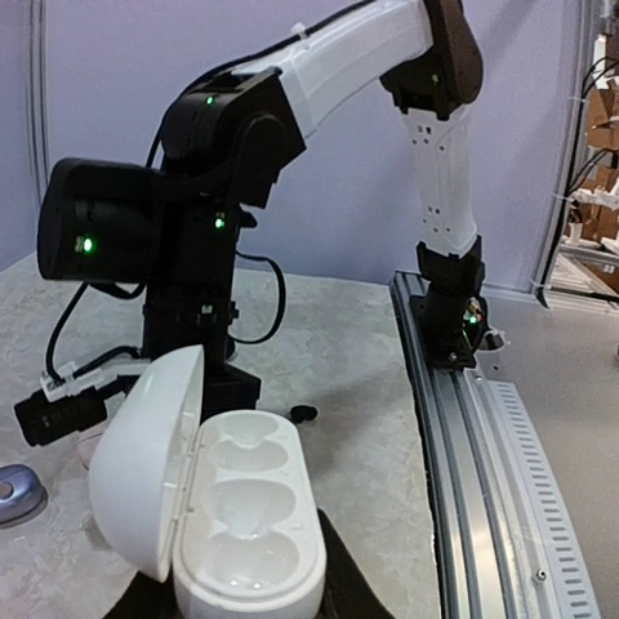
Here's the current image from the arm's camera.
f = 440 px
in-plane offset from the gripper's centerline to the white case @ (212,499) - Left by 0.3 inches / up by 0.9 inches
